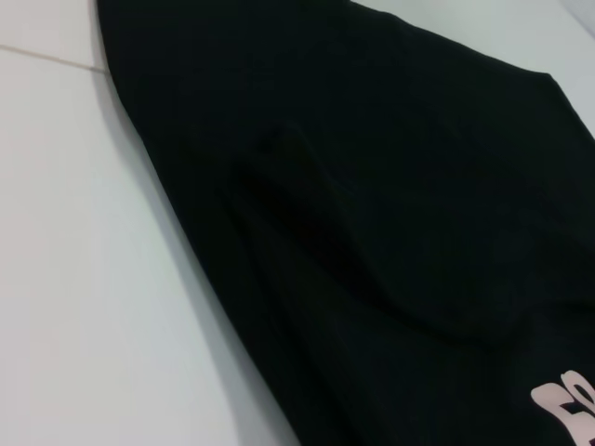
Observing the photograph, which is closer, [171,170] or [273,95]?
[171,170]

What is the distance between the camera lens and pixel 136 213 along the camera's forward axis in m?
0.240

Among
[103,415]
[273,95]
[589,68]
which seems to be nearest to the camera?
[103,415]

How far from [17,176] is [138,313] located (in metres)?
0.074

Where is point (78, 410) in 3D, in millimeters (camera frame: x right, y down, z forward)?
(-66, 58, 179)

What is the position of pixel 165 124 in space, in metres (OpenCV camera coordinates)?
(-0.062, -0.050, 0.280)

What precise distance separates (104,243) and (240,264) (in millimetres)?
57

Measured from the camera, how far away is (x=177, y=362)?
8.07 inches

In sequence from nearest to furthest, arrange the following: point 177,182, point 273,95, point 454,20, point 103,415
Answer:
point 103,415 → point 177,182 → point 273,95 → point 454,20

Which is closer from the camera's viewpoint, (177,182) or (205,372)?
(205,372)

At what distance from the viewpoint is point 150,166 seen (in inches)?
10.32

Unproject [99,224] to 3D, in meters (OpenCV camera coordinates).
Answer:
(-0.077, -0.001, 0.227)

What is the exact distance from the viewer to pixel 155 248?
9.17 inches

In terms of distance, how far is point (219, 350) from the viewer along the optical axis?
0.217 m

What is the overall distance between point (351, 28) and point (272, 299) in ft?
0.948

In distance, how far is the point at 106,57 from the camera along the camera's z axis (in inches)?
11.52

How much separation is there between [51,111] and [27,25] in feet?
0.194

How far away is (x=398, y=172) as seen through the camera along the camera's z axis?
374mm

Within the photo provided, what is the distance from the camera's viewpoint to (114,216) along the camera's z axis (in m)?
0.234

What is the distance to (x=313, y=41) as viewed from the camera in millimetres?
413

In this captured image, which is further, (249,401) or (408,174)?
(408,174)

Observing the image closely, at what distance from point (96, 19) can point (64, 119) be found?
8.5 centimetres

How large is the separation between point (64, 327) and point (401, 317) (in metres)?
0.159
